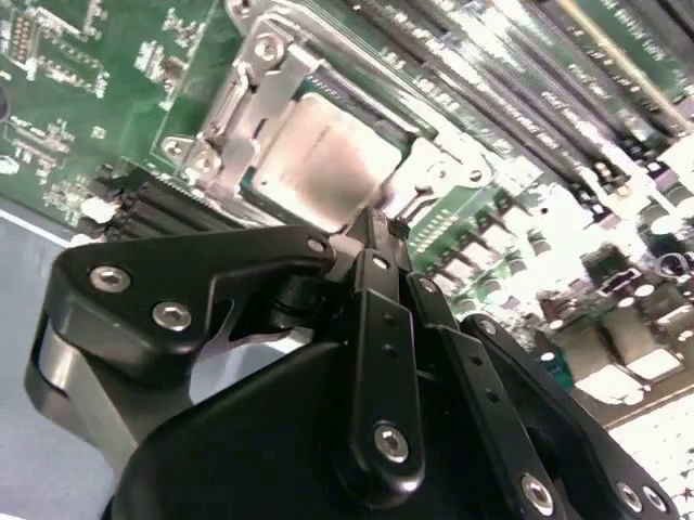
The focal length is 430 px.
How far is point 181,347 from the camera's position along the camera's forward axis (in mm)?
68

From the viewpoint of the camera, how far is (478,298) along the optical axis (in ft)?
0.627

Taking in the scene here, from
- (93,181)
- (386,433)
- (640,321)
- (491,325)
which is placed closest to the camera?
(386,433)

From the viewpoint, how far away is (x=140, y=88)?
14.3cm

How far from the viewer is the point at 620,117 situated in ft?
0.446

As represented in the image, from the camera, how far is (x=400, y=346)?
8.6 cm

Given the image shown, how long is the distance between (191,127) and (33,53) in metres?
0.053

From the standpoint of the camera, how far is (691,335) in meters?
0.175

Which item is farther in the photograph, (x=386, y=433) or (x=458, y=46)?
(x=458, y=46)

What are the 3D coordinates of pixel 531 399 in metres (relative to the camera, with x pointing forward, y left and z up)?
(0.099, -0.043, -0.033)

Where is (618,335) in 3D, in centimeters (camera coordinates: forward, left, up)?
(18.1, -11.6, -3.3)

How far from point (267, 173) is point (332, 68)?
0.042 m

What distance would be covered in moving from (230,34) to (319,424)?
0.118 m

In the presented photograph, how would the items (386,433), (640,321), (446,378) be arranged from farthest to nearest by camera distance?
(640,321)
(446,378)
(386,433)

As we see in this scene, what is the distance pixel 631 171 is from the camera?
0.454 ft

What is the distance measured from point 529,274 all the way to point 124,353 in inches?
5.97

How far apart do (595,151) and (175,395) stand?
0.146 meters

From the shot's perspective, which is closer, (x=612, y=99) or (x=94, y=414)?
(x=94, y=414)

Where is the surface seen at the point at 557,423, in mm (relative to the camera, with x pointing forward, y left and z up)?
(93, -47, -36)

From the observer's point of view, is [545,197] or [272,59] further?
[545,197]

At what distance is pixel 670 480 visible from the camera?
0.521ft

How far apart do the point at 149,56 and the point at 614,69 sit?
145 millimetres

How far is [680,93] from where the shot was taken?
0.434 feet
